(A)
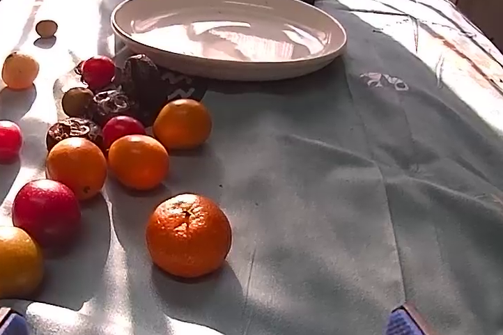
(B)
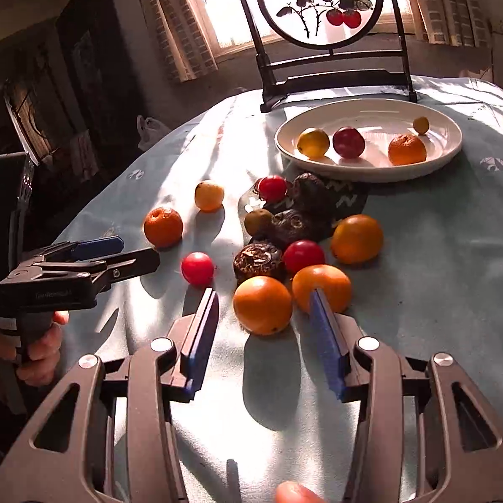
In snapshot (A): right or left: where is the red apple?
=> Left
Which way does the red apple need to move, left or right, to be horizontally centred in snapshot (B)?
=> Left
